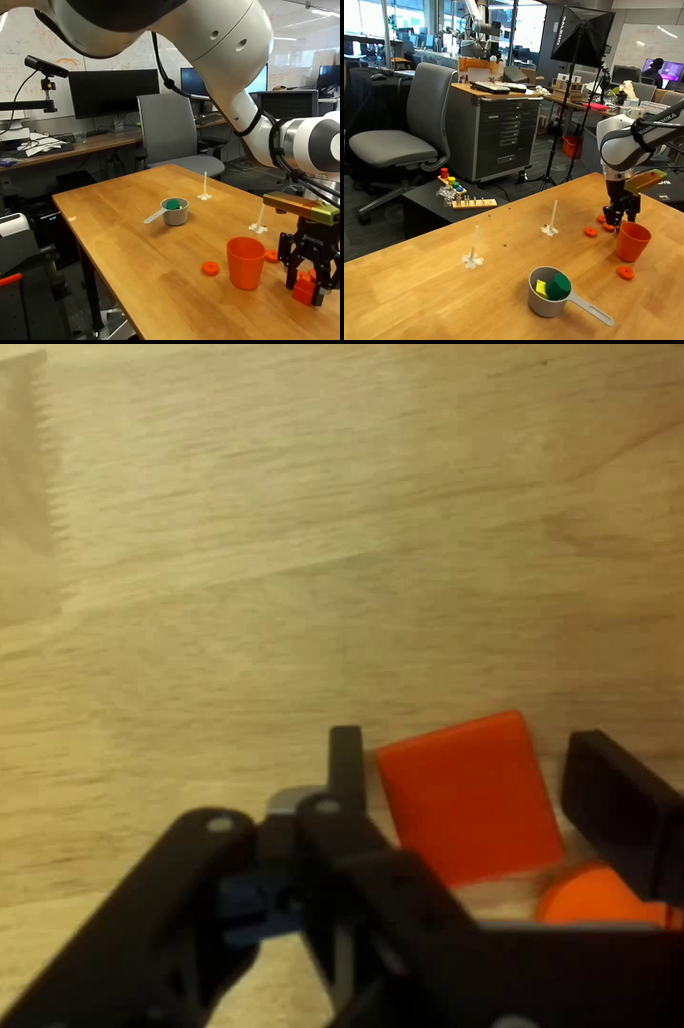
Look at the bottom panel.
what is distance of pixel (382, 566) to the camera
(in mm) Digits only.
179
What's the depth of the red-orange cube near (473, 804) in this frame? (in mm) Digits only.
145
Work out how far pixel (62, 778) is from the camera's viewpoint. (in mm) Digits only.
189
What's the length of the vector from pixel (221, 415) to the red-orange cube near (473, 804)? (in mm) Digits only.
122
